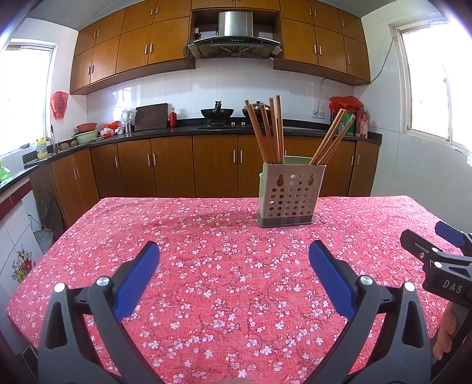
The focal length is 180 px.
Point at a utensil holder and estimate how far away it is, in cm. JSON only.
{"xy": [289, 187], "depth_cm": 35.5}
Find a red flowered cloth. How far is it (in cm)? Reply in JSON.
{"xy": [235, 300], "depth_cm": 21.8}
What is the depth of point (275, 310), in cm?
20.1
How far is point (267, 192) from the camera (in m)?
0.357
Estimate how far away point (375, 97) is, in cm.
139.4
